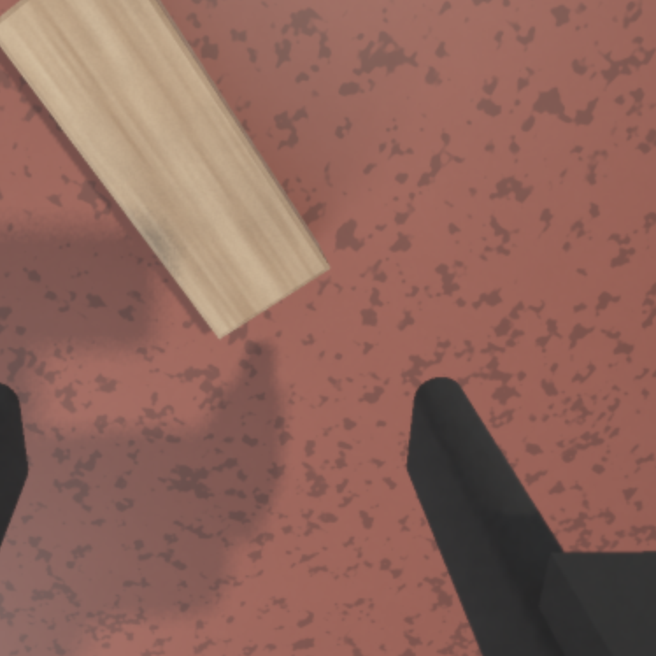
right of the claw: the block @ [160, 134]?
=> No.
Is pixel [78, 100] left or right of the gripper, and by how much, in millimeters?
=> Left by 37 millimeters.
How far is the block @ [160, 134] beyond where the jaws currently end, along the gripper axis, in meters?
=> 0.104 meters.
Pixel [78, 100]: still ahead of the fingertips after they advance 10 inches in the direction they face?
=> No.
